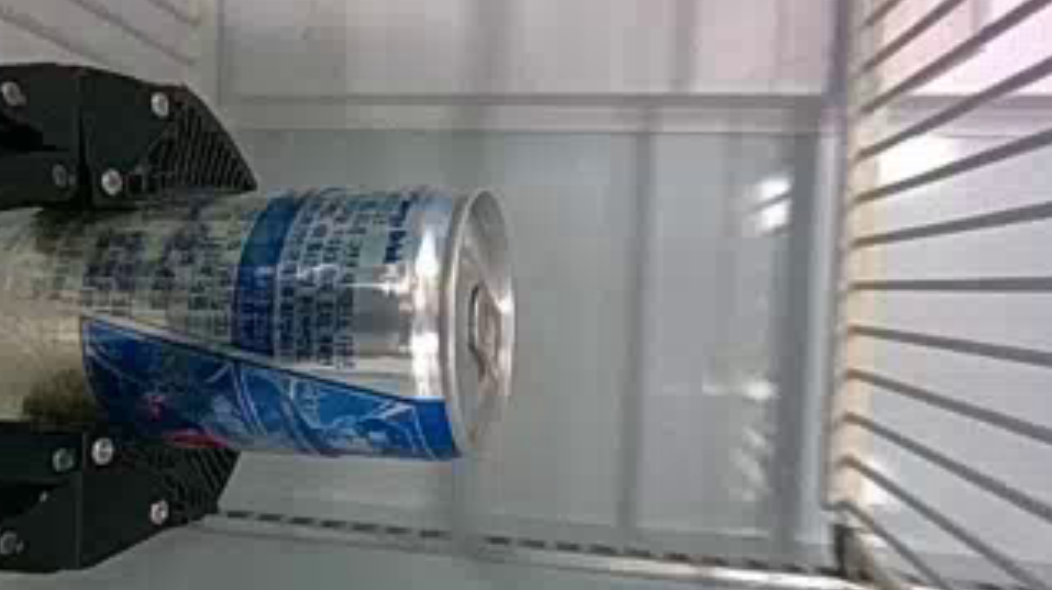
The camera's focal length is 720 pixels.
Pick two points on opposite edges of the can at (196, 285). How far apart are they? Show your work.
True span: about 4.8 cm
Edge pixels: (196, 199), (196, 446)
Span in pixels = 446 - 199 = 247 px
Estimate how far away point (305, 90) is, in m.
0.320
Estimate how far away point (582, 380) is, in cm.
31.4
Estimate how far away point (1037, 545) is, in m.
0.286
